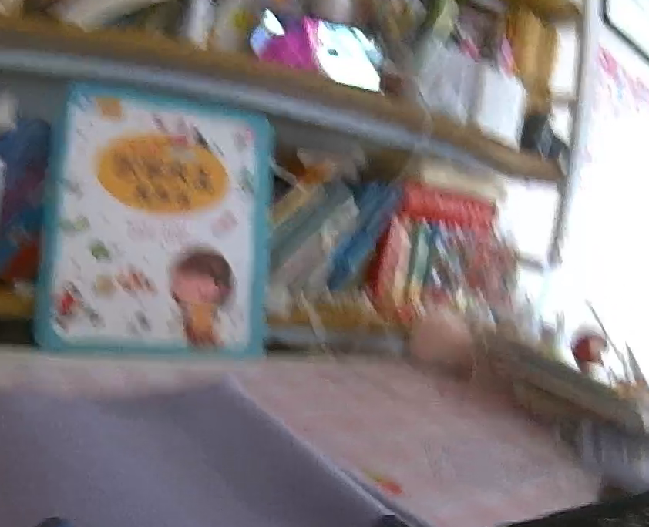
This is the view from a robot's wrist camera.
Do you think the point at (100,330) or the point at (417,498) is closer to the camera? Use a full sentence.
Depth-wise, of the point at (100,330) and the point at (417,498), the nearer is the point at (417,498).
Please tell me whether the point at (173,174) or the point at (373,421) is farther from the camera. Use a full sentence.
Between the point at (173,174) and the point at (373,421), the one lying at greater depth is the point at (173,174).
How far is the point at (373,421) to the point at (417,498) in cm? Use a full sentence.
A string stretched from the point at (373,421) to the point at (417,498) would measure 13.1 centimeters.
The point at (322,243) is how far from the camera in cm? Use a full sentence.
From the viewpoint of this photo, the point at (322,243) is 75.6 centimeters away.
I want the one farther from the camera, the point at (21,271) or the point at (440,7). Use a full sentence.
Of the point at (21,271) and the point at (440,7), the one with the larger depth is the point at (440,7).
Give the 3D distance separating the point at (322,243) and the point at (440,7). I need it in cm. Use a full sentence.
The real-world distance between the point at (322,243) and the point at (440,7) is approximately 35.3 centimeters.
